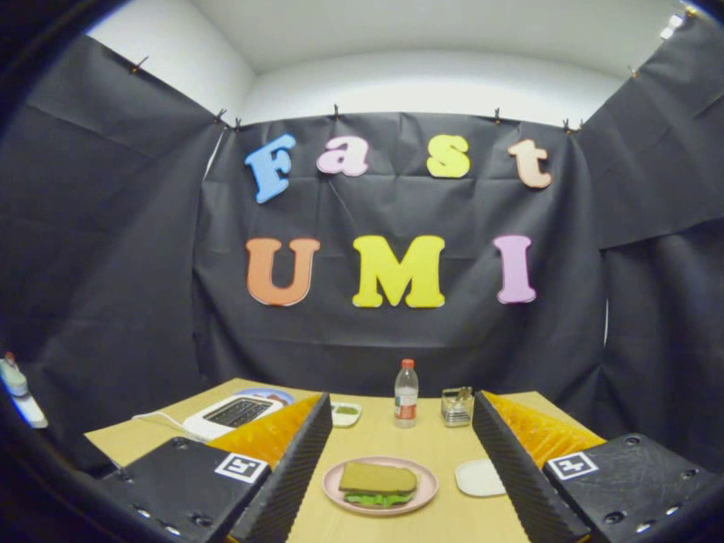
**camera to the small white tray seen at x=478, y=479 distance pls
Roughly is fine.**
40 cm.

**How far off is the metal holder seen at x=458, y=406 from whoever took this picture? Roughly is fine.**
69 cm.

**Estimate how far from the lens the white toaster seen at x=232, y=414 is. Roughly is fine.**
42 cm.

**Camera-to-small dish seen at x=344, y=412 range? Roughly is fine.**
77 cm.

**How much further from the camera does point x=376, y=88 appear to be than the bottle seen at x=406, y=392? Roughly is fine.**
71 cm.

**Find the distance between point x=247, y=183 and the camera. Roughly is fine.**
125 cm.

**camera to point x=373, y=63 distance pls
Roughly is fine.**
146 cm.

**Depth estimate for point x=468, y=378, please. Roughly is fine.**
103 cm.

